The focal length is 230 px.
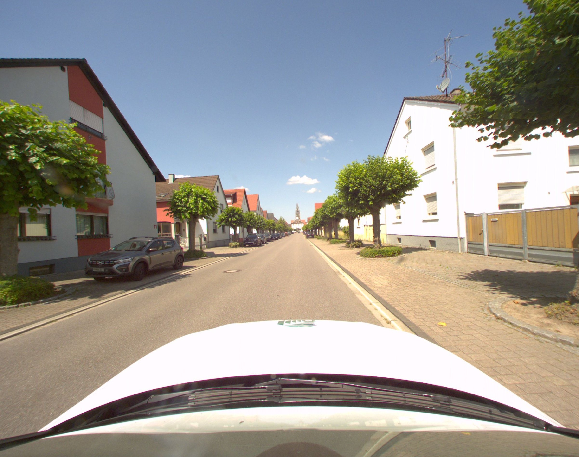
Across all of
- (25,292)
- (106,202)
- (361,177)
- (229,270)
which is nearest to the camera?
(25,292)

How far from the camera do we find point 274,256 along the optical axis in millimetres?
15042

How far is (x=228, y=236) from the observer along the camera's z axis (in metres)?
35.3

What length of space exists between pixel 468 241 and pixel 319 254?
8.19m

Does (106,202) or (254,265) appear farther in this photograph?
(106,202)

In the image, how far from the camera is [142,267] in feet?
28.8

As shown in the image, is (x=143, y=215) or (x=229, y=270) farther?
(x=143, y=215)

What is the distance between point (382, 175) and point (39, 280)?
12.2 meters

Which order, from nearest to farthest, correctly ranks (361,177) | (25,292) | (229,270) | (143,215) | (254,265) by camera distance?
(25,292) < (229,270) < (254,265) < (361,177) < (143,215)

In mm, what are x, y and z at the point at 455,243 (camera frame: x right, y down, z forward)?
(7905, 724, 10930)

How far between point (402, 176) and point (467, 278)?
636cm

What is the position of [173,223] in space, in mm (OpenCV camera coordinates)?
(-12745, -490, 25880)

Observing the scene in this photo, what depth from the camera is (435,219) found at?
41.0 feet

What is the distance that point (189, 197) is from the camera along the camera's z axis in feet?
52.4

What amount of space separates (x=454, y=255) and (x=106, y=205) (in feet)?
58.4

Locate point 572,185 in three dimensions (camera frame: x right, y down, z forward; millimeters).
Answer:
(12560, -1879, 10150)

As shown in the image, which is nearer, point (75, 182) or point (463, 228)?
point (75, 182)

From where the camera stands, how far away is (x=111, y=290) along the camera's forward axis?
7029 mm

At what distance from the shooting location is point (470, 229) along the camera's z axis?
1001 cm

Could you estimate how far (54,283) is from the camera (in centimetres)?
669

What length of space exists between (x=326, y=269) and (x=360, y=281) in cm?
257

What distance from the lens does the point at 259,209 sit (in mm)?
64007

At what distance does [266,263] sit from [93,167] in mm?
7421
